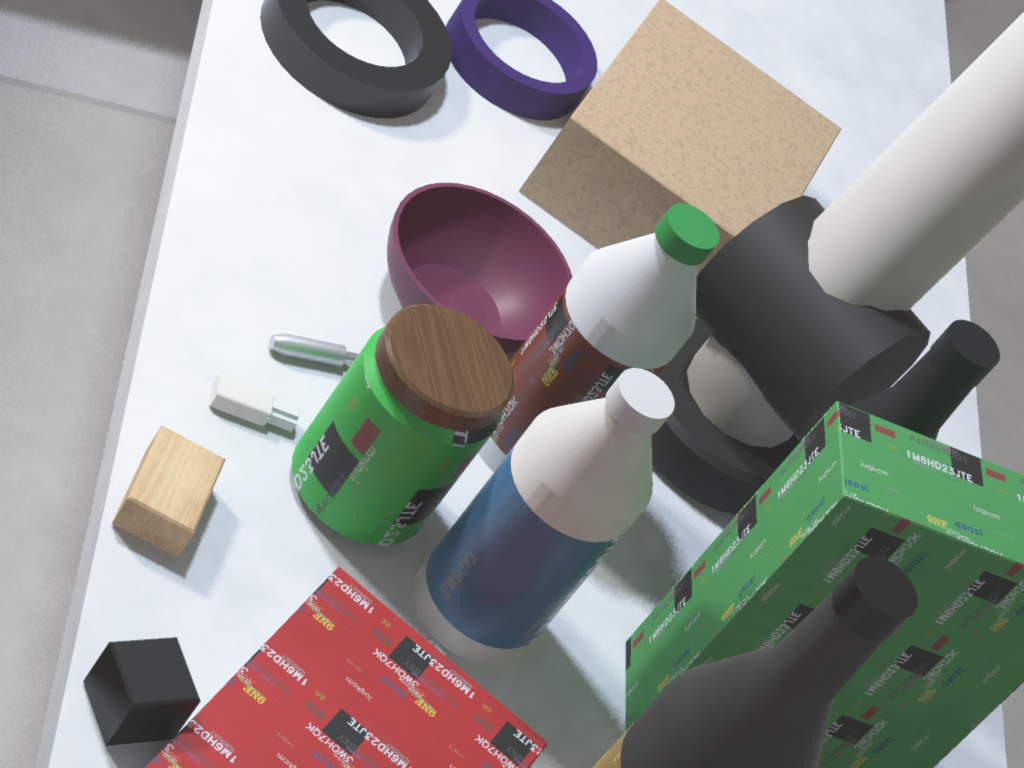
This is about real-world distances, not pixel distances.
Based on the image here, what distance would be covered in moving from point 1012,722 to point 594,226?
4.077 feet

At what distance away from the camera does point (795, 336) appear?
1.52m

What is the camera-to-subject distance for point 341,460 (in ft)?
4.65

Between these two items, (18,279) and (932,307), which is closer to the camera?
(932,307)

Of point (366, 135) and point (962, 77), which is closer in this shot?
point (962, 77)

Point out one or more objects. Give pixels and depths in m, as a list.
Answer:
- bottle (609, 323): 1.451 m

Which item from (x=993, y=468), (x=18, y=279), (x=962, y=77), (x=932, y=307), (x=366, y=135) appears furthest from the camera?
(x=18, y=279)

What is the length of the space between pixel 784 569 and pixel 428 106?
1.526 feet

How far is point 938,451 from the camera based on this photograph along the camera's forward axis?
1377 millimetres

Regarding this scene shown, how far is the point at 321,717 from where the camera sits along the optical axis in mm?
1342

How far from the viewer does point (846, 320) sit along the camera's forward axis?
1521 millimetres

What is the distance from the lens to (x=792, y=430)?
5.111ft

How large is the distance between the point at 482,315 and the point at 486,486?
0.720 feet

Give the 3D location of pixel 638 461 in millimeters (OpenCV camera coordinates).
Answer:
(60, 37, 1358)

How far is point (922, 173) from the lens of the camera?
4.917ft

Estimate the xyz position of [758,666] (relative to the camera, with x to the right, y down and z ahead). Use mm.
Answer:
(102, 117, 1187)

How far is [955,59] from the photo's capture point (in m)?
3.50

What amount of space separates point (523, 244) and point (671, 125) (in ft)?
0.46
